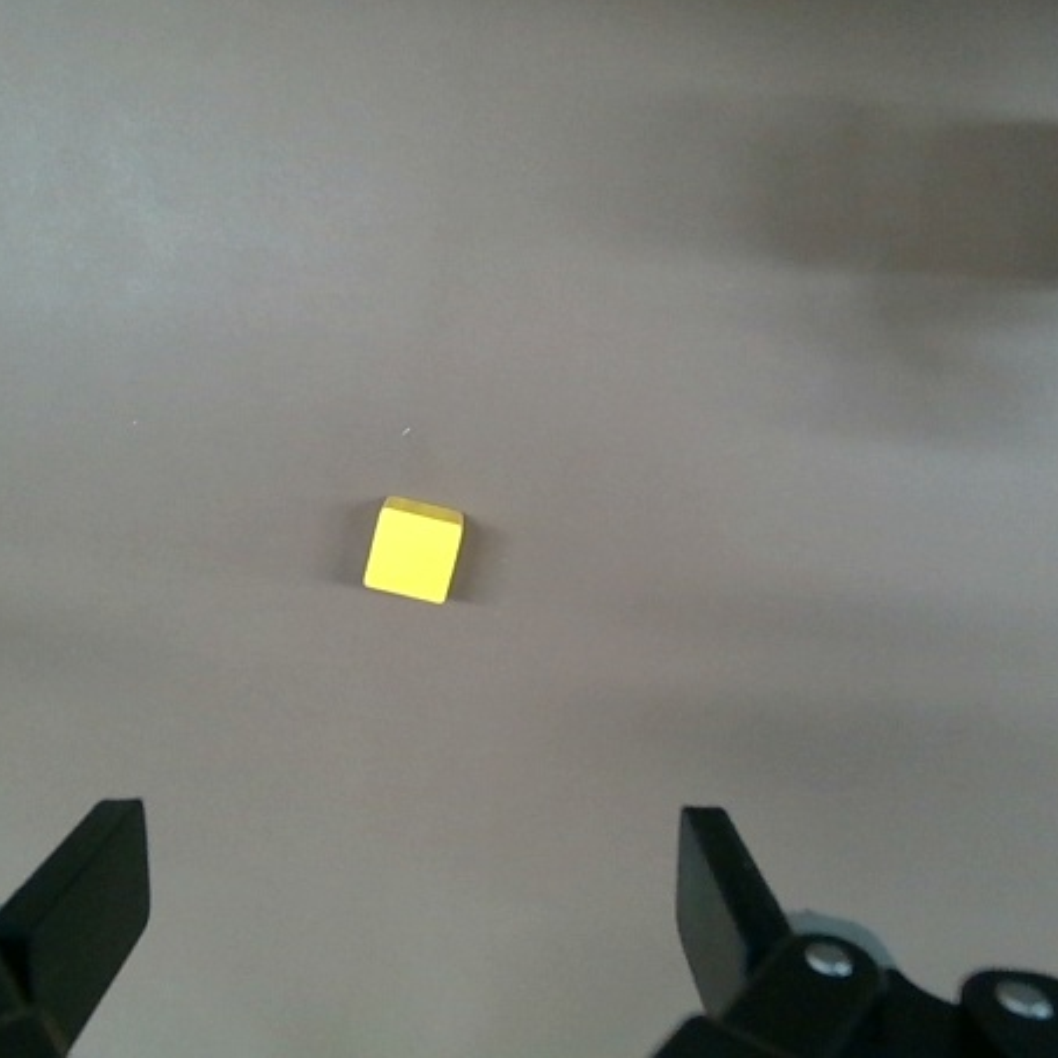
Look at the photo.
What's the actual width across the block at (415,548)?
Answer: 5.4 centimetres
